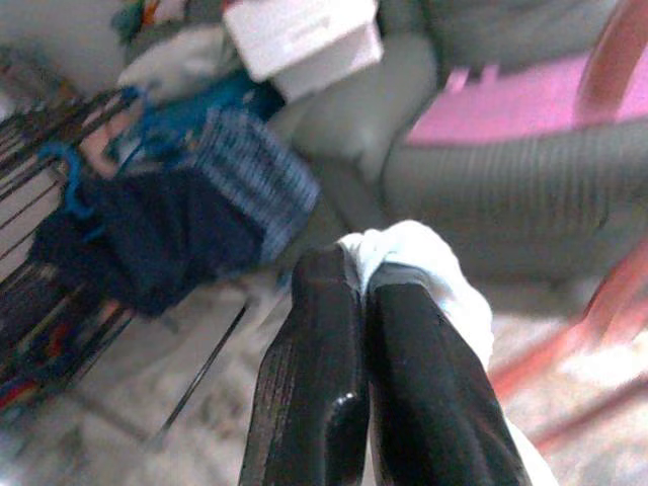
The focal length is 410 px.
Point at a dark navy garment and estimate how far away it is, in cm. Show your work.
Pixel: (174, 235)
Endpoints: (104, 291), (208, 181)
Apparent size = √((208 − 104)² + (291 − 181)²) = 151 px
Real size ≈ 30.5 cm
Distance = focal length × real size ÷ apparent size = 410 × 30.5 ÷ 151 = 82.8 cm
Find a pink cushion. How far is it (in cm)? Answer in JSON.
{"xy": [530, 103], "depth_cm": 88.5}
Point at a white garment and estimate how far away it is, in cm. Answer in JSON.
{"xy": [408, 243], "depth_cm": 9.1}
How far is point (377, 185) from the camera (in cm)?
94.6
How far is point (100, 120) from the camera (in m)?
0.797
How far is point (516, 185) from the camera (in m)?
0.782
